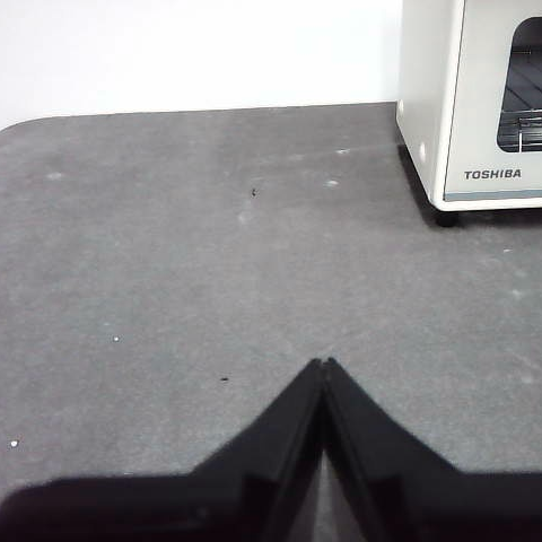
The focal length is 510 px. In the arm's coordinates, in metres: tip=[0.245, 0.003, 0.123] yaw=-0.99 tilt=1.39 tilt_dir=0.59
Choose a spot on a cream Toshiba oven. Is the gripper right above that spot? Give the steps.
Cream Toshiba oven: pixel (518, 119)
Spot straight below the gripper: below the image
Gap right in the image ≈ 0.135 m
Gap up in the image ≈ 0.273 m
Image right, in the arm's axes = (cos(yaw), sin(yaw)) = (cos(-0.99), sin(-0.99)) = (0.549, -0.836)
Image up, in the arm's axes = (-sin(yaw), cos(yaw)) = (0.836, 0.549)
Move = gap right × image right + gap up × image up = 0.135 × (0.549, -0.836) + 0.273 × (0.836, 0.549) = (0.302, 0.037) m
Target = tip + move = (0.245, 0.003) + (0.302, 0.037) = (0.547, 0.040) m
Length of the move = √(0.302² + 0.037²) = 0.304 m
Lined up (within 0.02 m)? 0.304 ≥ 0.02, so no
